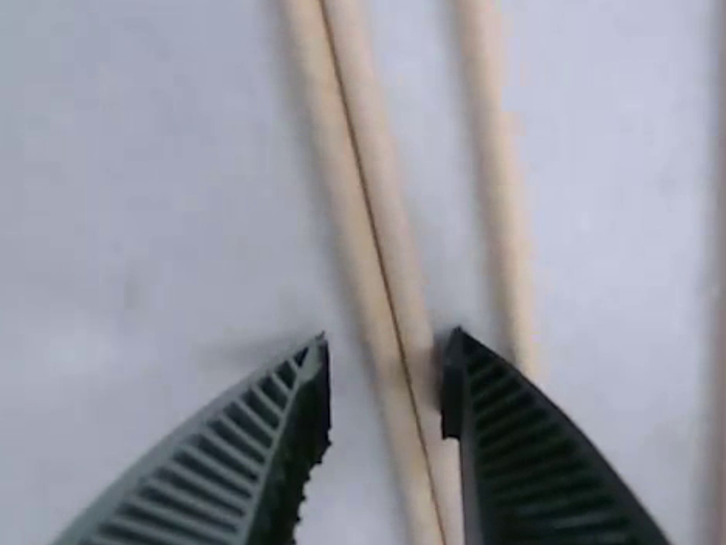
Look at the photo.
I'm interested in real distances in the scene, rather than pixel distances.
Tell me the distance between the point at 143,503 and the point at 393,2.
8.4 centimeters
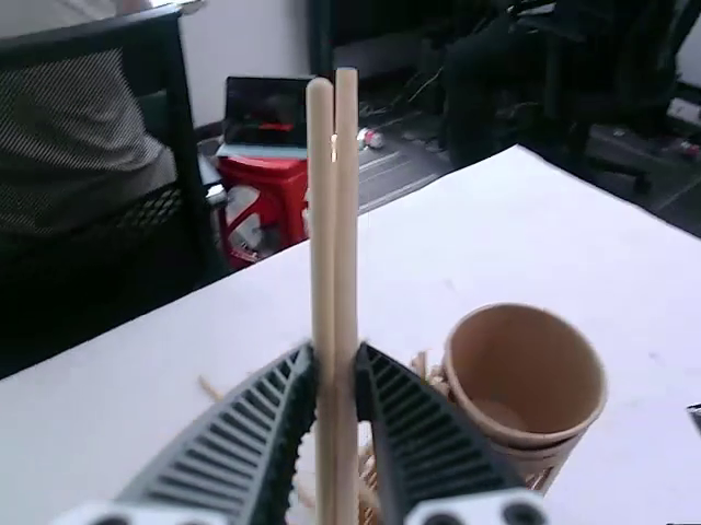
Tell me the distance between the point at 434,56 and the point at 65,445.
215.1 centimeters
